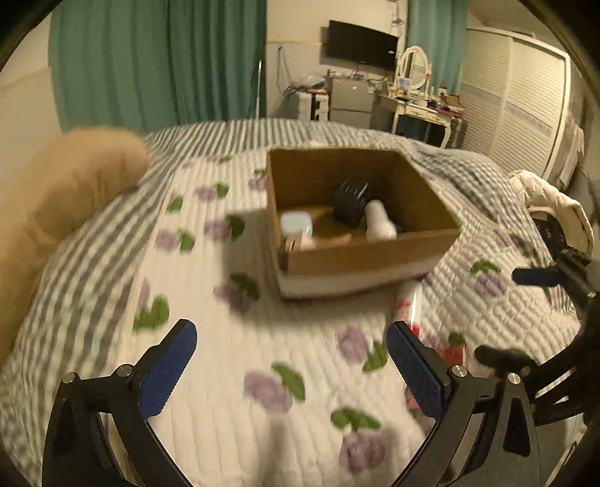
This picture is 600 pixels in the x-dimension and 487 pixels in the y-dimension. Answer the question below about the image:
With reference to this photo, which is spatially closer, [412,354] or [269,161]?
[412,354]

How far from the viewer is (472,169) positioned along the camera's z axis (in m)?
0.319

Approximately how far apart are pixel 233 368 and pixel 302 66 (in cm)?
221.7

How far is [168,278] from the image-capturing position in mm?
199

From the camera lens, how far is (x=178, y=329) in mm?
90

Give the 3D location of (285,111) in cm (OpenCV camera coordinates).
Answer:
(-4.3, -132.1, 183.2)

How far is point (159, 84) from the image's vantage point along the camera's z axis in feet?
3.849

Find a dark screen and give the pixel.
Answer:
(362, 45)

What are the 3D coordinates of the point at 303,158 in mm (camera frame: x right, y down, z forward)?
(19, -132, 297)

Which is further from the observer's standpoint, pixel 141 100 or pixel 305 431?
pixel 141 100

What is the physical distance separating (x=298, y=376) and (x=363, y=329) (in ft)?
0.298

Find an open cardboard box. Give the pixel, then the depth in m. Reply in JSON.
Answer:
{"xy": [360, 259], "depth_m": 0.199}

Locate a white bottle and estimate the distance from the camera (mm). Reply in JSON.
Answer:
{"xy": [379, 221], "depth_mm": 286}

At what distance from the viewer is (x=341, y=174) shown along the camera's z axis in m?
0.324

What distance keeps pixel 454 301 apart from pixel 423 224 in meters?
0.111

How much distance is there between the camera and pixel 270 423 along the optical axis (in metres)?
0.136

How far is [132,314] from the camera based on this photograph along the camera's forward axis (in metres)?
0.145

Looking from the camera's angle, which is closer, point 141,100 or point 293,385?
point 293,385

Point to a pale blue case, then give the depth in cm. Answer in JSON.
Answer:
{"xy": [296, 223], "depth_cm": 30.1}

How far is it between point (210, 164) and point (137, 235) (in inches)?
10.06

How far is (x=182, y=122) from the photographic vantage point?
1683 mm

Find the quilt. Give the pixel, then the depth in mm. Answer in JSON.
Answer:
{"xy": [233, 375], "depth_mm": 163}

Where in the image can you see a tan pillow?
(75, 180)
